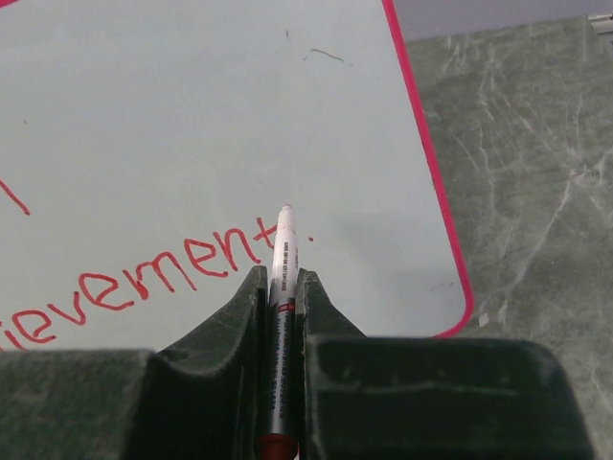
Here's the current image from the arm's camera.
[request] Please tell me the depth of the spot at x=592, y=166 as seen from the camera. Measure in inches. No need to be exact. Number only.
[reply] 15
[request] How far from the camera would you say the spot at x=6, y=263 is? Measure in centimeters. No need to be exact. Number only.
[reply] 25
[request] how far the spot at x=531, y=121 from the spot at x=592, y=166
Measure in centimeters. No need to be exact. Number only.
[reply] 8
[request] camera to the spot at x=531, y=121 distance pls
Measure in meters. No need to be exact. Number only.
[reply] 0.43
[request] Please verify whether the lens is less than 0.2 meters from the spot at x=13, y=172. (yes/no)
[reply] no
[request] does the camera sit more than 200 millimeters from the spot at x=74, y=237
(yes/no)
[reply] yes
